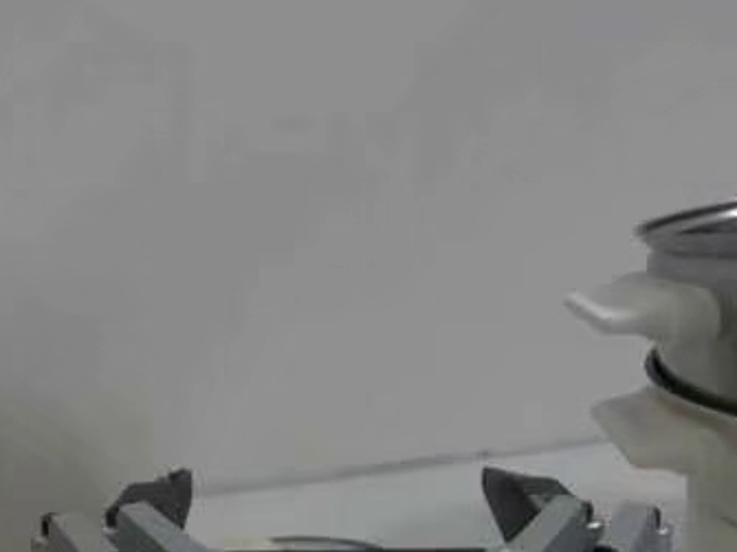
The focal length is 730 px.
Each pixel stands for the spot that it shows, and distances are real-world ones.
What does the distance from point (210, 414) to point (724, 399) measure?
0.502 m

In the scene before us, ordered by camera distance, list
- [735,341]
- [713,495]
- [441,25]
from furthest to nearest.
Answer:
[441,25]
[713,495]
[735,341]

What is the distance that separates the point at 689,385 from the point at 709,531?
6.9cm

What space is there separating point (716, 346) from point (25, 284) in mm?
617

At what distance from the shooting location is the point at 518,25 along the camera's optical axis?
66.4cm

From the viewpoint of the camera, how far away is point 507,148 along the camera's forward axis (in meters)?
0.674

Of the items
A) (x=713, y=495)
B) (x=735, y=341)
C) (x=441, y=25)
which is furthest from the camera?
(x=441, y=25)

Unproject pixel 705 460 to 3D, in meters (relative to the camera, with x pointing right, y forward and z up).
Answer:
(0.136, 0.304, -0.076)

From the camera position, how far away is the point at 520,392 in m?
0.693

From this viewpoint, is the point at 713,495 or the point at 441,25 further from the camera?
the point at 441,25

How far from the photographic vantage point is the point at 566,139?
67.3 cm

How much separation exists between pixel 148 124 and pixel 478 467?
445 mm

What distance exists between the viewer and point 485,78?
66.9cm

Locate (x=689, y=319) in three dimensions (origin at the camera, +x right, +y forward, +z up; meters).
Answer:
(0.127, 0.300, -0.018)

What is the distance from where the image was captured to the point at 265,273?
68.6 centimetres

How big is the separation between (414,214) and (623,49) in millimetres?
230

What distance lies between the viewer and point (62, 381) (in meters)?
0.696

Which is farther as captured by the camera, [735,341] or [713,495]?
[713,495]

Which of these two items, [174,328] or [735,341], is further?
[174,328]

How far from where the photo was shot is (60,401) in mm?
698

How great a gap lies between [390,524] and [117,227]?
1.228ft

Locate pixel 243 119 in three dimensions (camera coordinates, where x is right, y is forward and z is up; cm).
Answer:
(-11.8, 67.4, 14.5)

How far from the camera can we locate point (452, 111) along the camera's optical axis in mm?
672
